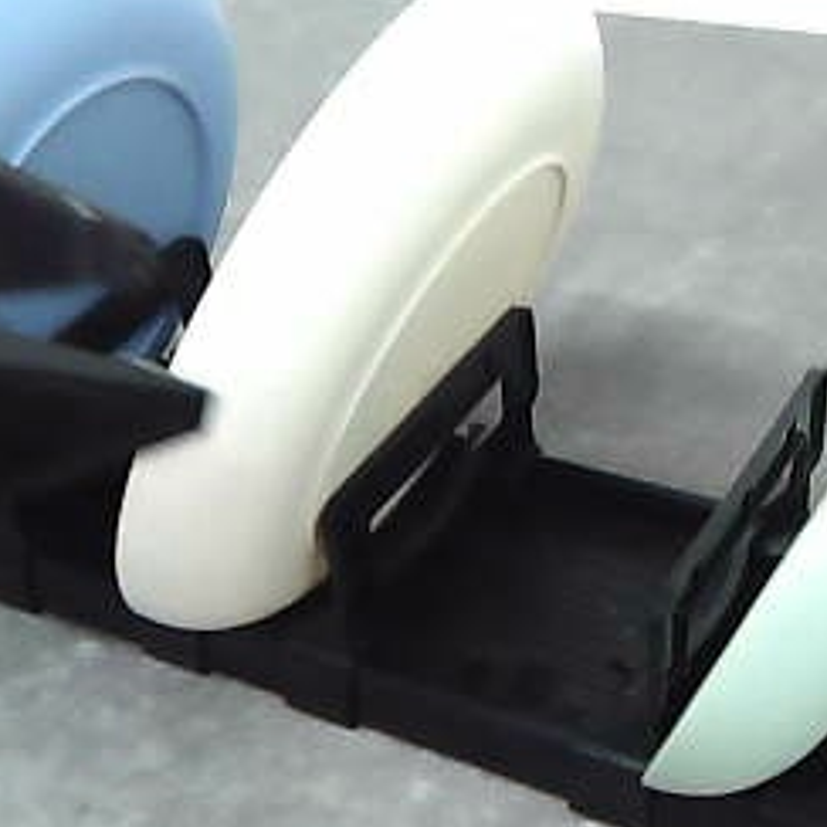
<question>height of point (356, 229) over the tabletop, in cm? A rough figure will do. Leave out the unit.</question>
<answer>16</answer>
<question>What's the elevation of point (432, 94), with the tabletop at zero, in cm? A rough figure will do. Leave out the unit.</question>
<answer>17</answer>
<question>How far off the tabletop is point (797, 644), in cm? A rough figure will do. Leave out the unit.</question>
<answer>12</answer>
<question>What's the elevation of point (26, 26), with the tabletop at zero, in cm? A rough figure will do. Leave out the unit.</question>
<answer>17</answer>
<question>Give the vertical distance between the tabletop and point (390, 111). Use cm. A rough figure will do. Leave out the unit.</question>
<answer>17</answer>
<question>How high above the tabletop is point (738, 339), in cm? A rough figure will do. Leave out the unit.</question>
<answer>0</answer>
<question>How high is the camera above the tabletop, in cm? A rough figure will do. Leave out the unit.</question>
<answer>31</answer>
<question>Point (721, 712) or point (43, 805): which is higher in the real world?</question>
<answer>point (721, 712)</answer>
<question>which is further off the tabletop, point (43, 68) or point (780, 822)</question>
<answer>point (43, 68)</answer>
